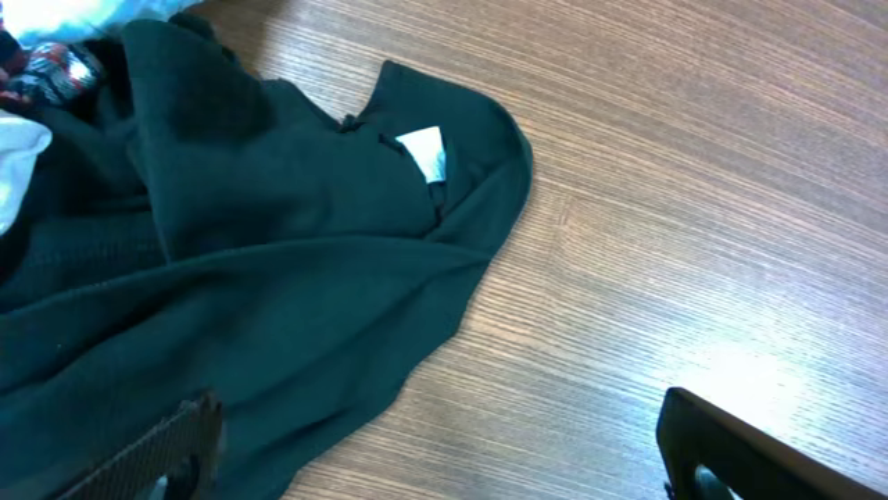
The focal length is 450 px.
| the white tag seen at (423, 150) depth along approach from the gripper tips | 15.7 centimeters |
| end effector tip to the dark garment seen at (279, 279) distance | 11.3 centimeters |
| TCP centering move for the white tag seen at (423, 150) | 1.0 centimeters to the left, 1.7 centimeters up |
